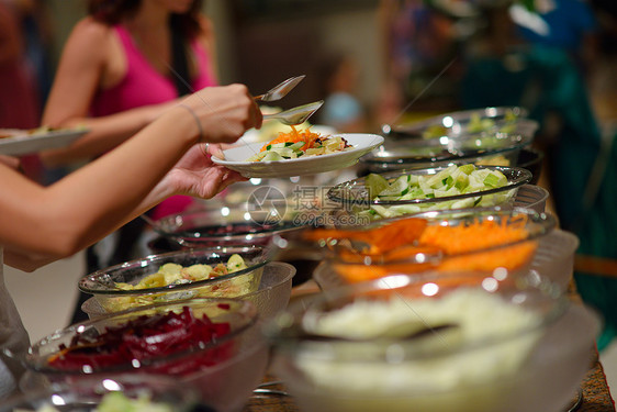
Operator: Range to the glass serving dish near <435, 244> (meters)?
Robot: 1.21 m
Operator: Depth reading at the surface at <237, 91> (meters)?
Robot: 1.32 m
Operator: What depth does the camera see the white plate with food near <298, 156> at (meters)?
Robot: 1.46 m
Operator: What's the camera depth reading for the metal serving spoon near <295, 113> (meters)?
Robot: 1.47 m
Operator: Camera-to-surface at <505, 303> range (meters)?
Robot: 1.11 m
